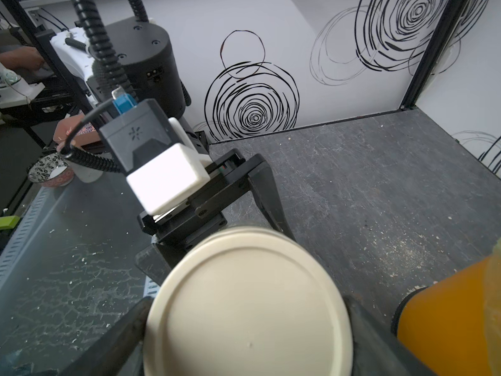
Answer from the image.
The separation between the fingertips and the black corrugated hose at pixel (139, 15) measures eight inches.
